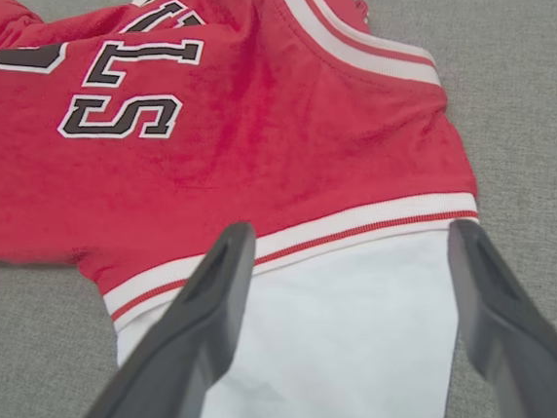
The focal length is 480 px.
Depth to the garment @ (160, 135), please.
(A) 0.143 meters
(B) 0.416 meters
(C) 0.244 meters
(C)
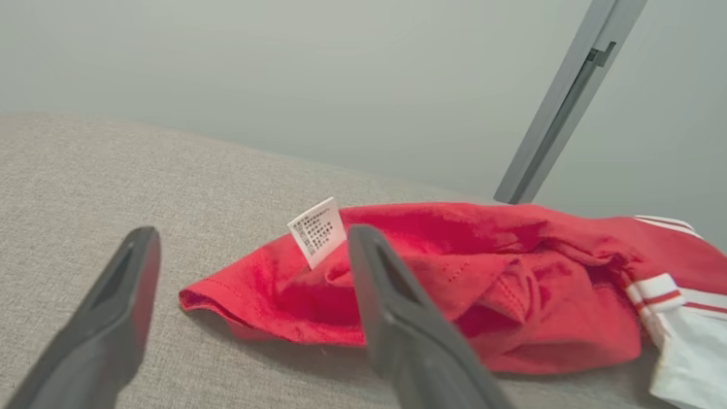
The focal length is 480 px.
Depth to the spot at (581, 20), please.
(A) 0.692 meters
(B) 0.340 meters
(A)
